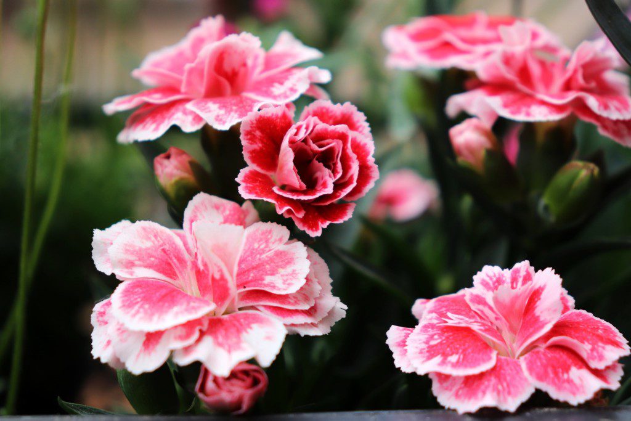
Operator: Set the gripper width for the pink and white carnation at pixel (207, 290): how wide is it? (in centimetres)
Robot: Looks like 4.7 cm.
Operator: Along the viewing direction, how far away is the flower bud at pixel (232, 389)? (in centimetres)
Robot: Roughly 16.6 cm from the viewpoint.
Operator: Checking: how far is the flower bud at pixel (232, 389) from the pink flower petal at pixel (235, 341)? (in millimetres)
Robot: About 11 mm.
